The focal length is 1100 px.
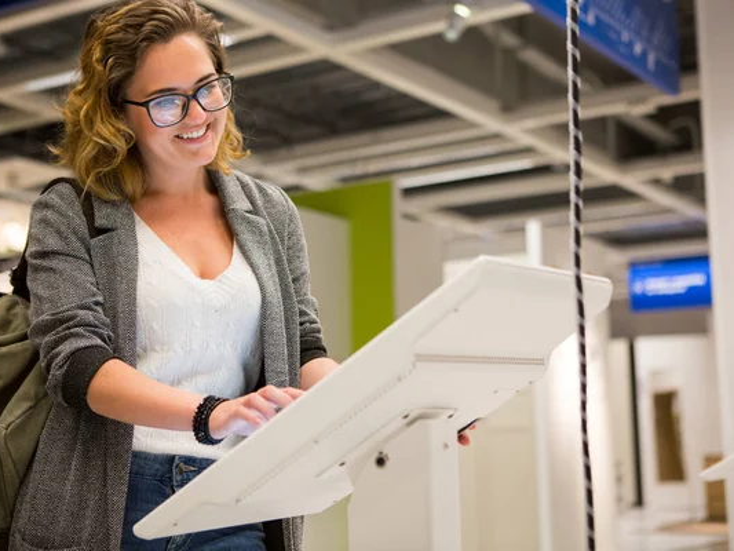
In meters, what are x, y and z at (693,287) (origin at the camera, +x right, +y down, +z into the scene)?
(4.48, 0.16, 15.11)

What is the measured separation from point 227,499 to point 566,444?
24.3 feet

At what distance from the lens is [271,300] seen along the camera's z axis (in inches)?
65.9

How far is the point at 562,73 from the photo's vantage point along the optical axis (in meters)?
9.37

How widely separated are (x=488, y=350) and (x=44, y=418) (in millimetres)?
677

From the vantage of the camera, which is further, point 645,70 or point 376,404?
point 645,70

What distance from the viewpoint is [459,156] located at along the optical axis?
11.0 meters

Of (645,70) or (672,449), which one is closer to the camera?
(645,70)

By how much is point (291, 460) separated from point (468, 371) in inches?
8.8

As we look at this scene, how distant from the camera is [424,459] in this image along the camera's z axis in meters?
1.29

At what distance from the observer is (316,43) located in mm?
6998

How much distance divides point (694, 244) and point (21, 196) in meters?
9.74

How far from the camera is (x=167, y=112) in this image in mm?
1627

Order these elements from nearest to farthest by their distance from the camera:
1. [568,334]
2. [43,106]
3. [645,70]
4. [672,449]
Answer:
[568,334], [645,70], [43,106], [672,449]

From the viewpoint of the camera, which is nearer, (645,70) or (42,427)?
(42,427)

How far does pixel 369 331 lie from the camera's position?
6344 millimetres

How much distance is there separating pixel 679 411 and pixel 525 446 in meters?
10.2

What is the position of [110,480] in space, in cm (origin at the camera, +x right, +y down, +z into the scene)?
(-35, 28, 151)

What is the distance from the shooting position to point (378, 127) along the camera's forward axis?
10656 mm

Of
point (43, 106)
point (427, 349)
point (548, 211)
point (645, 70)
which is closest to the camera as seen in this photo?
point (427, 349)

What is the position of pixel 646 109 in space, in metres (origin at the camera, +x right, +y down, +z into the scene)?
(2.19, -1.30, 8.62)

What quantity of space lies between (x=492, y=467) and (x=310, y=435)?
6936mm

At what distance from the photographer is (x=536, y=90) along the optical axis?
9.43m
